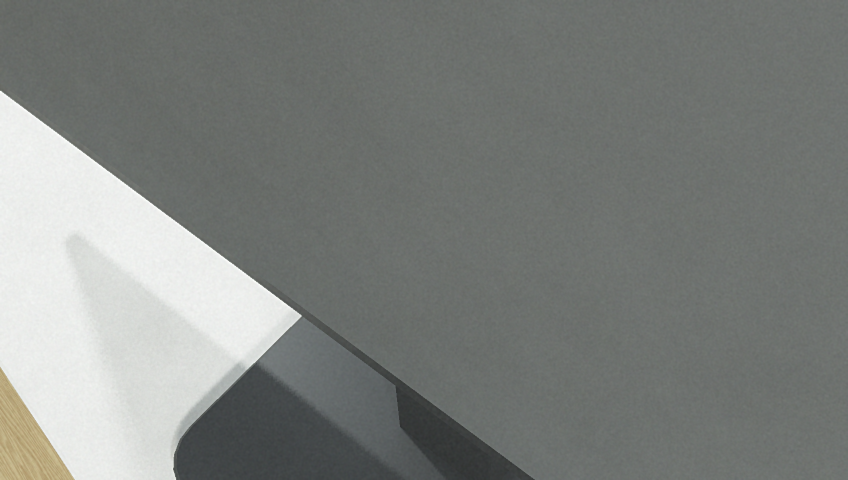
Operator: camera to pixel (373, 424) distance pls
Roughly is fine.
Robot: 50 centimetres
Operator: If I'm looking through this camera, how far away is pixel (331, 479)? Roughly is fine.
Robot: 48 centimetres
Operator: How far is pixel (111, 122) from where the picture was taken? Roughly is fine.
Robot: 44 centimetres
Operator: quick check: pixel (668, 26) or pixel (439, 133) closer to cam?
Robot: pixel (668, 26)
Operator: What distance is pixel (211, 466) from the camera at? Roughly is fine.
Robot: 49 centimetres
